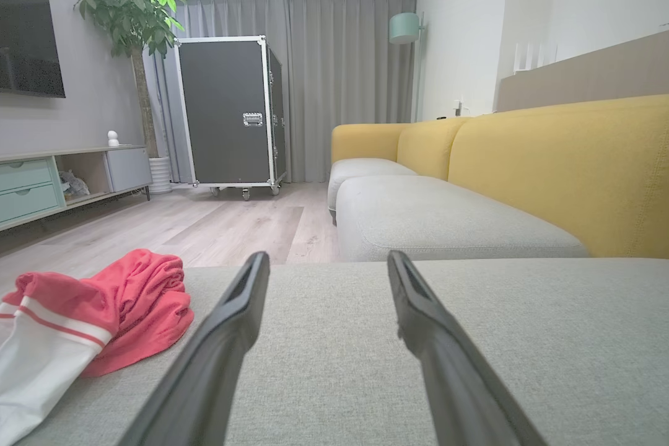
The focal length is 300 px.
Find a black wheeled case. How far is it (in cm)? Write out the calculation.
Location: (230, 112)
Opposite edges: (227, 37), (234, 188)
Span in pixels = √((234 - 227)² + (188 - 37)²) = 151 px
Real span ≈ 118.1 cm
Distance = focal length · real span / span in pixels = 300 · 118.1 / 151 = 234.6 cm
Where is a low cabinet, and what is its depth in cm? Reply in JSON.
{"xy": [16, 185], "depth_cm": 155.2}
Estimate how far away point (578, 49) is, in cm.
145.4
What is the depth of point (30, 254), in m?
1.543
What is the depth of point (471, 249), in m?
0.698
